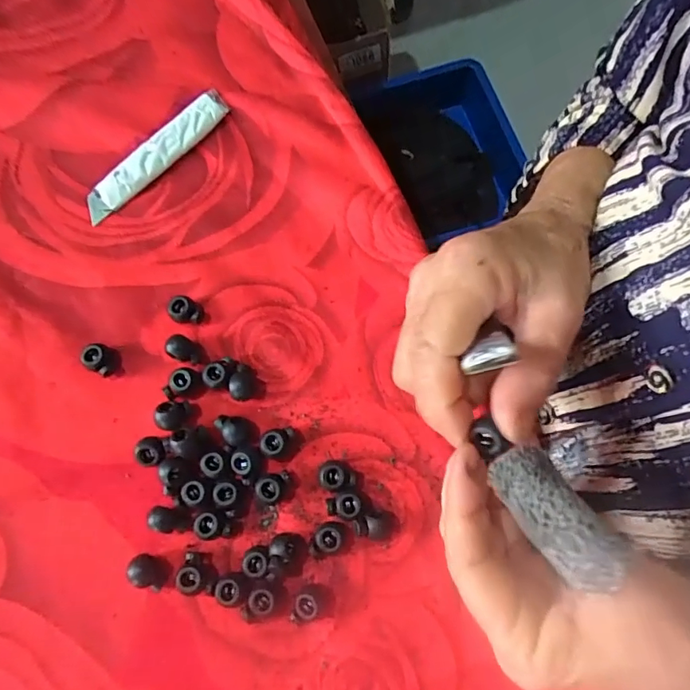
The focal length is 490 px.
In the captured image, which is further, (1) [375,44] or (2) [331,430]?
(1) [375,44]

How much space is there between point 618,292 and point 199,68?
0.289 m

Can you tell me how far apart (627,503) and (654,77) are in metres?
0.213

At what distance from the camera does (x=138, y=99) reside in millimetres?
309

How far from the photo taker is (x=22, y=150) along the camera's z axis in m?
0.309

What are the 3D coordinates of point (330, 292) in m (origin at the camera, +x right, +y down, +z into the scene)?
(-0.008, -0.030, 0.280)

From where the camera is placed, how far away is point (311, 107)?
31.4 centimetres

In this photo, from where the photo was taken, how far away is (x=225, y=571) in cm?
24.7

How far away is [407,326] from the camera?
0.673ft

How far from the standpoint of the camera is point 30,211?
11.75 inches

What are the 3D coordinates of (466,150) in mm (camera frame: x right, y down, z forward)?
(164, -261, 658)

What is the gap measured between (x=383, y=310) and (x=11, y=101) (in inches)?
10.87

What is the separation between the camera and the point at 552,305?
0.190 m

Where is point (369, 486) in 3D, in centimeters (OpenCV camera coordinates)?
(1.3, 7.4, 25.4)

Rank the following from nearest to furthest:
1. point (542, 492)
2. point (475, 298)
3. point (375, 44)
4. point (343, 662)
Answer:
point (542, 492)
point (475, 298)
point (343, 662)
point (375, 44)

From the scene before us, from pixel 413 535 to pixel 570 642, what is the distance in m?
0.089

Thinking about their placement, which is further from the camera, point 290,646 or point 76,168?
point 76,168

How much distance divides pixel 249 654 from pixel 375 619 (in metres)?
0.063

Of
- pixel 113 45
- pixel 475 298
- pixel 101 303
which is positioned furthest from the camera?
pixel 113 45

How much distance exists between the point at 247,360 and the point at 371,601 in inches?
5.48

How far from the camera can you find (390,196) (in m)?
0.285

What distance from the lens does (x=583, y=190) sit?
9.28 inches

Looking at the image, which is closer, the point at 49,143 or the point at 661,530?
the point at 661,530
